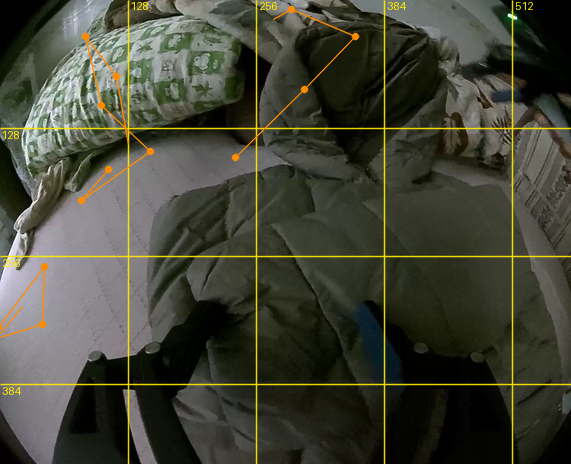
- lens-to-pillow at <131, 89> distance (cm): 18.5
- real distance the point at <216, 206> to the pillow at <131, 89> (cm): 23.7
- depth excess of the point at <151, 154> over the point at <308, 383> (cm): 21.3
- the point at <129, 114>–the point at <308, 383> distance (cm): 36.9
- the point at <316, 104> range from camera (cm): 21.9
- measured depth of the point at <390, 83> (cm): 21.4
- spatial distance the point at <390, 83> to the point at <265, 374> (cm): 34.4
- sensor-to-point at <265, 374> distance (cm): 8.8
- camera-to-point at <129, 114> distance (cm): 21.6
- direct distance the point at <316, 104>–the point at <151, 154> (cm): 27.4
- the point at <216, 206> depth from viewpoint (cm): 16.4
